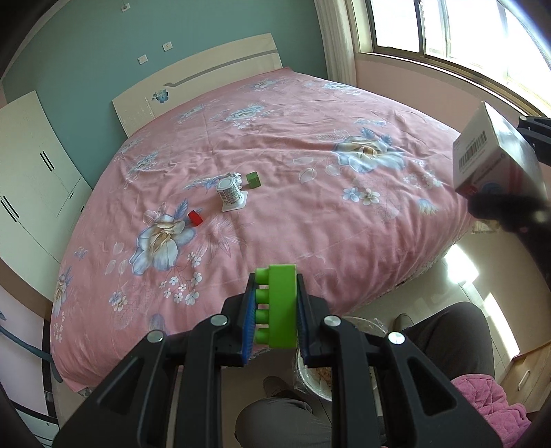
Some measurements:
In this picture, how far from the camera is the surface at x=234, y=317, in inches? I'd estimate 3.3 in.
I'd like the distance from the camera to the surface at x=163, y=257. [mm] 441 mm from the camera.
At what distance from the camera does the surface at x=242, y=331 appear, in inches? Close to 3.0 in.
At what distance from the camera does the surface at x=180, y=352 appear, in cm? The surface at x=180, y=352 sits about 6.2 cm away.
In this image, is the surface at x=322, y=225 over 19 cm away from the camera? yes
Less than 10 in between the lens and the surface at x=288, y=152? no
